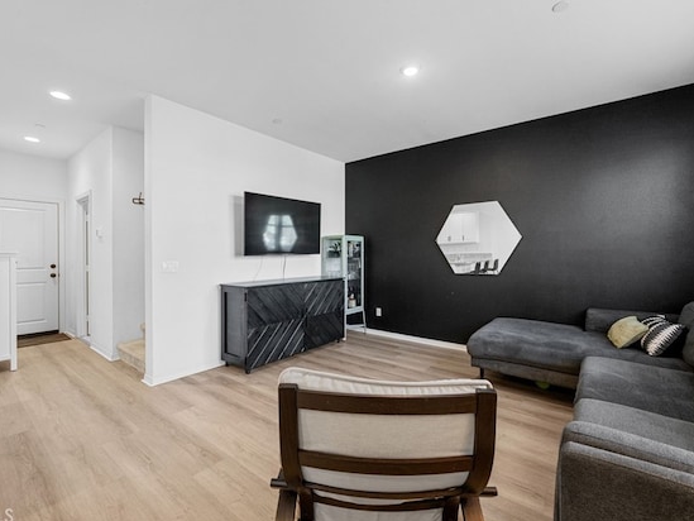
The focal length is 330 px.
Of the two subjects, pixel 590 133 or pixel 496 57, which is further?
pixel 590 133

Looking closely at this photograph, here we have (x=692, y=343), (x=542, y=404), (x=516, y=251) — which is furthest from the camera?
(x=516, y=251)

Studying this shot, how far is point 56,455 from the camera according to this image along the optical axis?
201 centimetres

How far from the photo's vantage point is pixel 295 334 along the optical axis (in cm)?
393

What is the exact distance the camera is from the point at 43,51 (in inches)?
93.2

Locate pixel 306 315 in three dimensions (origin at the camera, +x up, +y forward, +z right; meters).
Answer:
(-0.68, 4.08, -0.51)

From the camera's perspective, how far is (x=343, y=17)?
2.08 m

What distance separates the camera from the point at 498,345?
9.89 feet

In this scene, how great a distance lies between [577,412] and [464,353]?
2431mm

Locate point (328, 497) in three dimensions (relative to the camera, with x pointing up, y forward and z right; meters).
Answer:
(-0.62, 0.86, -0.05)

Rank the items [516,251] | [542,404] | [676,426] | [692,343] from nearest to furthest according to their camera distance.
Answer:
[676,426]
[692,343]
[542,404]
[516,251]

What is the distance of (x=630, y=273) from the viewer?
10.8ft

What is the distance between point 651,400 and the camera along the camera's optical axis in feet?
6.25

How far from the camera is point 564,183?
3.62m

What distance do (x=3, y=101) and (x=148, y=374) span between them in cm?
306

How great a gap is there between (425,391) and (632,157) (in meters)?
3.83

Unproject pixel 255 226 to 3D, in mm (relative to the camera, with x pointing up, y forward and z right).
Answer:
(399, 3864, -1086)

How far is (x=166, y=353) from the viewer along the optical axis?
3162 millimetres

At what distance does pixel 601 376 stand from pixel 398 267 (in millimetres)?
2937

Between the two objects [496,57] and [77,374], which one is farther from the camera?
[77,374]

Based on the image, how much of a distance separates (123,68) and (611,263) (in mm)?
4816

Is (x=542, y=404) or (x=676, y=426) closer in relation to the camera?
(x=676, y=426)

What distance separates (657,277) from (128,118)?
5669 millimetres
